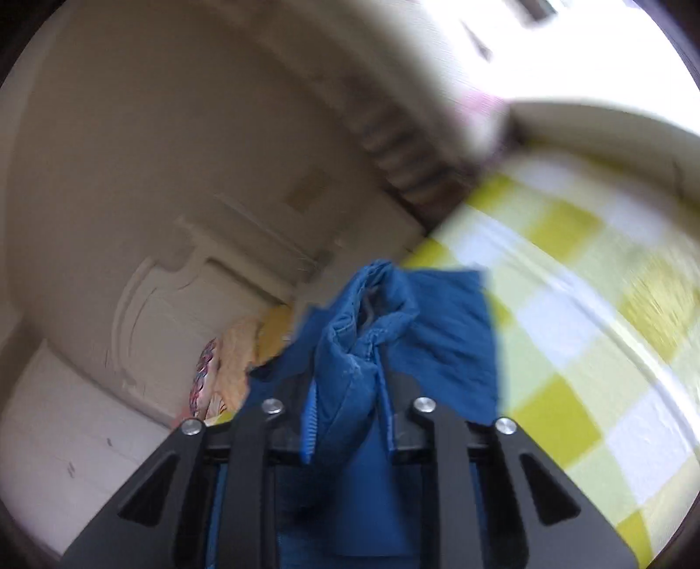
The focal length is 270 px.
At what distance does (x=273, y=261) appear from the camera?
105.9 cm

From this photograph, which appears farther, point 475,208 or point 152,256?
point 152,256

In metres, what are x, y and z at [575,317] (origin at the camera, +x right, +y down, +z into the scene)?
(0.148, 0.020, 0.131)

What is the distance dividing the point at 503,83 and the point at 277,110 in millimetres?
788

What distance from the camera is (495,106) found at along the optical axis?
0.742ft

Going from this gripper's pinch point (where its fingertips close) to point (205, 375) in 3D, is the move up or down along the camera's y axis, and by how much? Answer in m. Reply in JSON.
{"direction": "down", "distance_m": 0.315}

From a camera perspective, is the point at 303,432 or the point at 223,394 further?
the point at 223,394

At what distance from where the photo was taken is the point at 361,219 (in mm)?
911

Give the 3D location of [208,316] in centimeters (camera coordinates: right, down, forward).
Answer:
(-66.5, 13.7, 113.3)

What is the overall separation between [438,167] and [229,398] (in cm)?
96.4

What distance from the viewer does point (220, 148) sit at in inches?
31.39

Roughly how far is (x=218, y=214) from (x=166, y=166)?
310 millimetres

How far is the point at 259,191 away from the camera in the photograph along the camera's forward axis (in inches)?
35.74

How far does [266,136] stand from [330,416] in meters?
0.96

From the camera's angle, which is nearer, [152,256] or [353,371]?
[353,371]

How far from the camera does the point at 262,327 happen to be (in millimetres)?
1084

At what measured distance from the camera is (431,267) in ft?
0.91

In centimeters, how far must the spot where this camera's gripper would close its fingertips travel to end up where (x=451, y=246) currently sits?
19.0

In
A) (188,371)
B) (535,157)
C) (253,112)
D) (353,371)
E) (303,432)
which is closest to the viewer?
(303,432)

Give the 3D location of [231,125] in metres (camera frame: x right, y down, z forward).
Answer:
(-0.420, -0.570, 0.760)

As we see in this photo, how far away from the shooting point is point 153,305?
105.6 centimetres

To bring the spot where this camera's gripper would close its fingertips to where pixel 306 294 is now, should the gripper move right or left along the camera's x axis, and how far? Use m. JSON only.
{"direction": "left", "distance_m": 0.155}

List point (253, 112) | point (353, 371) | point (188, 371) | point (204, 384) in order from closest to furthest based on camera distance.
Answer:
point (353, 371), point (253, 112), point (204, 384), point (188, 371)

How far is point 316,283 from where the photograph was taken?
3.032 feet

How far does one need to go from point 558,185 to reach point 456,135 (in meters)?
0.14

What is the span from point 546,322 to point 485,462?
13.0cm

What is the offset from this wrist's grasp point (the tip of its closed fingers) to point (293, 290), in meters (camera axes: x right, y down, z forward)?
(-0.235, -0.022, 0.960)
